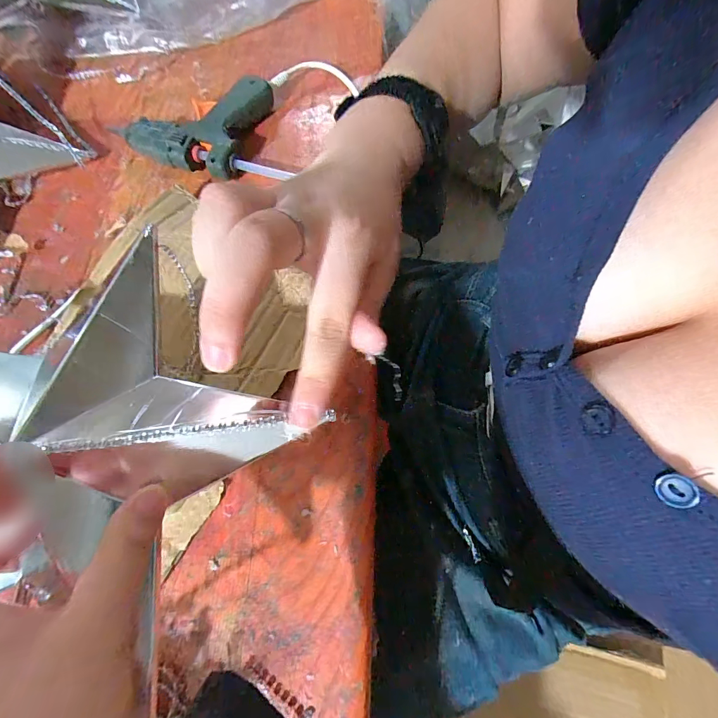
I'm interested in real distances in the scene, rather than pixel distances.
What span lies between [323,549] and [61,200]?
392 millimetres

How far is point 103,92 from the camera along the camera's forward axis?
0.38m

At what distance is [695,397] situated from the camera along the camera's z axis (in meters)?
0.13

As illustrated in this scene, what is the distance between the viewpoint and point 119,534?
154 mm

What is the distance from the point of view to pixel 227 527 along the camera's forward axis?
245mm

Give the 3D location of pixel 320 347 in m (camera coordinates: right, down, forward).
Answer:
(-0.017, -0.005, 0.155)

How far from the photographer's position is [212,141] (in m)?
0.32

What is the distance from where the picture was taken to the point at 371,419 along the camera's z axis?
26.2 cm

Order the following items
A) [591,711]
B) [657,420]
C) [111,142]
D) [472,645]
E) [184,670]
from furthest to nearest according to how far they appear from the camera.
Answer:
[591,711] → [111,142] → [472,645] → [184,670] → [657,420]

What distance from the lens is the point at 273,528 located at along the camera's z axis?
0.24 m

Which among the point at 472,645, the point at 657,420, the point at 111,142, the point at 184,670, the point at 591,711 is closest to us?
the point at 657,420

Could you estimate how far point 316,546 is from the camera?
9.45 inches

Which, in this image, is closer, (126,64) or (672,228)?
(672,228)

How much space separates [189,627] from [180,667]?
2.0cm

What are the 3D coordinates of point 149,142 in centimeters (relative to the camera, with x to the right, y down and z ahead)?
(-18.8, -19.4, 32.0)

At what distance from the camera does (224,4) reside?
1.256ft

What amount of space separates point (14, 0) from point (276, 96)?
0.26 metres

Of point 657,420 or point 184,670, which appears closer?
point 657,420

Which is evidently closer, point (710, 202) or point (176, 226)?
point (710, 202)

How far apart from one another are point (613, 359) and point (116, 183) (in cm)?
42.7

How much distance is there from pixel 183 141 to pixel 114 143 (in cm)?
9.9

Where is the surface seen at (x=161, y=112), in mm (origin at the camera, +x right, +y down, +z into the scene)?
(-209, -262, 380)

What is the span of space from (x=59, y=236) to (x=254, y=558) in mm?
329
